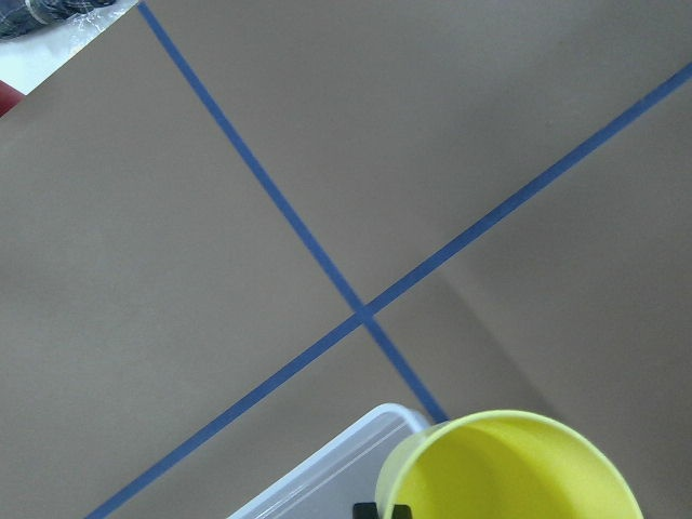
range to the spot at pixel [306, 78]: 44 centimeters
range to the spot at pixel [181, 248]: 44 centimeters
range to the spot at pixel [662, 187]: 36 centimeters
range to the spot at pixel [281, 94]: 45 centimeters
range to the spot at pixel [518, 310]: 36 centimeters
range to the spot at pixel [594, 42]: 39 centimeters
